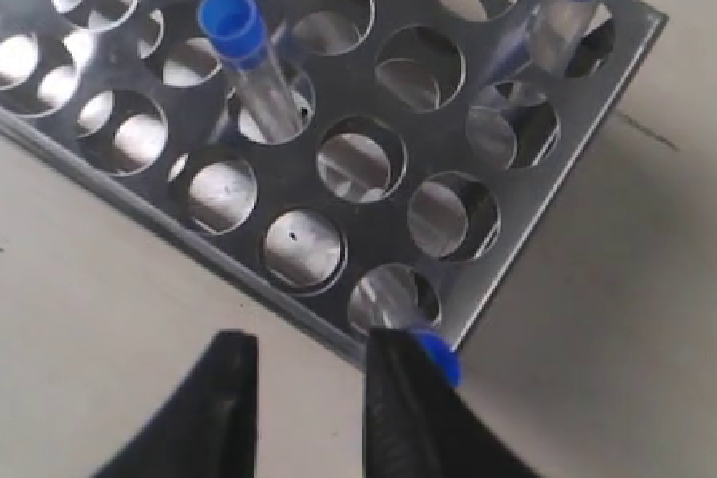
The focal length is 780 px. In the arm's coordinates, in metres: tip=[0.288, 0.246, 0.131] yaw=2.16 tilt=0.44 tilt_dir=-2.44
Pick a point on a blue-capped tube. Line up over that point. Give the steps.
Blue-capped tube: pixel (232, 24)
Spot straight below the gripper: (323, 336)
Error right in the picture ≈ -0.018 m
Error up in the picture ≈ 0.064 m
Picture right, in the arm's axes = (cos(yaw), sin(yaw)) = (cos(2.16), sin(2.16)) = (-0.556, 0.831)
Picture up, in the arm's axes = (-sin(yaw), cos(yaw)) = (-0.831, -0.556)
Move = error right × picture right + error up × picture up = -0.018 × (-0.556, 0.831) + 0.064 × (-0.831, -0.556) = (-0.043, -0.051) m
New position = tip + move = (0.288, 0.246) + (-0.043, -0.051) = (0.245, 0.195) m
Length of the move = √((-0.043)² + (-0.051)²) = 0.067 m
Already lined up (within 0.02 m)? 0.067 ≥ 0.02, so no
